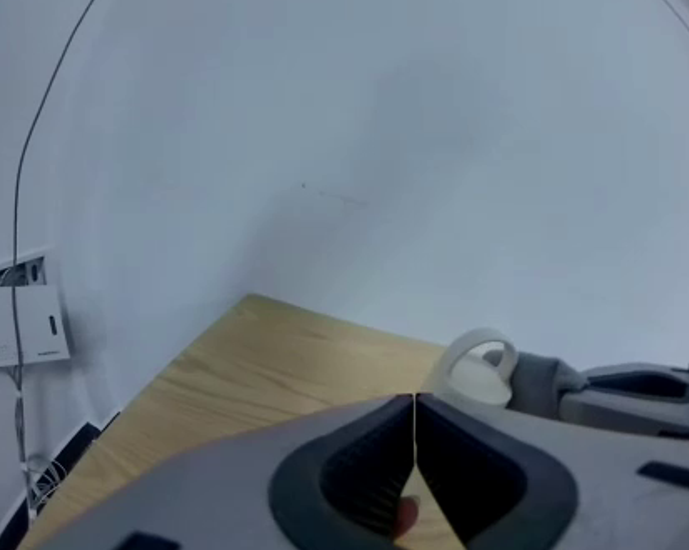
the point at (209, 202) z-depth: 50.0 cm.
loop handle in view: Yes.
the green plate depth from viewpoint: Not in view.
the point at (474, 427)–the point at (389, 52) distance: 56.5 cm.
